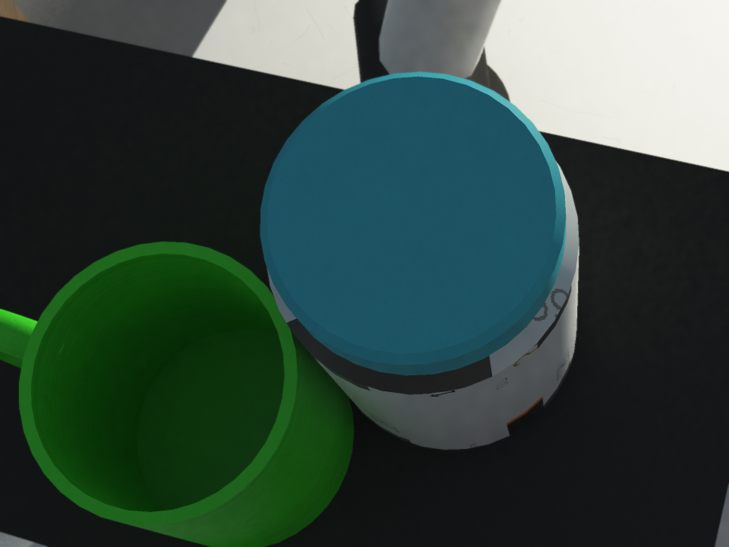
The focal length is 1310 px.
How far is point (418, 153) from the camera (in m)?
0.278
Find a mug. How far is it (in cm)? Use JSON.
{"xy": [179, 399], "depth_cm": 38.3}
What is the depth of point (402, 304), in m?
0.269
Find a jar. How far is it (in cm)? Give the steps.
Position in the image: (427, 256)
Opposite edges: (264, 260), (578, 260)
Span in pixels = 578 - 264 = 314 px
Real span ≈ 6.8 cm
Depth = focal length · real span / span in pixels = 1310 · 6.8 / 314 = 28.4 cm
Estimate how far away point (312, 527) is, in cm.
37.1
